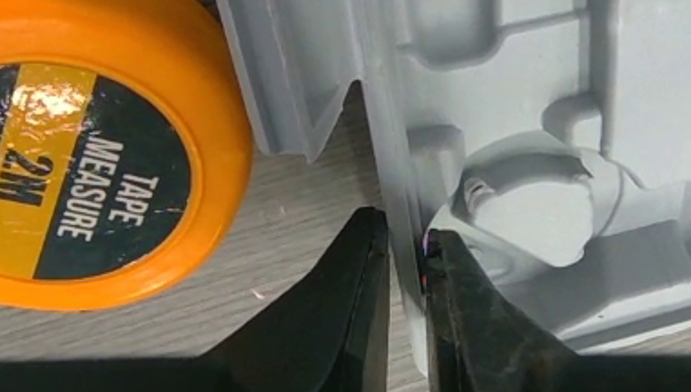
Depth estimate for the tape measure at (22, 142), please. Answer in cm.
11.6 cm.
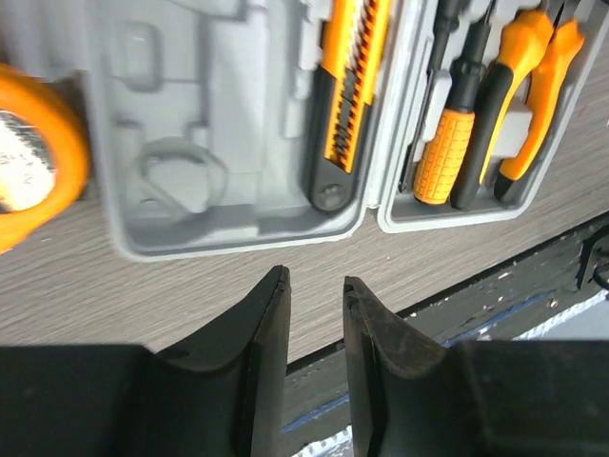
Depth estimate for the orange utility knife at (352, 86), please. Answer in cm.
18.1 cm.
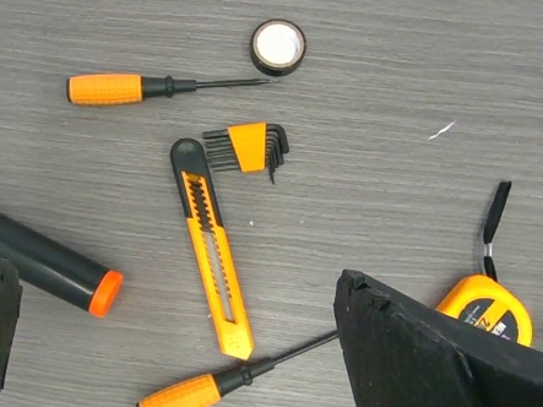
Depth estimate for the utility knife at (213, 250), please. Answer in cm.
37.1 cm.
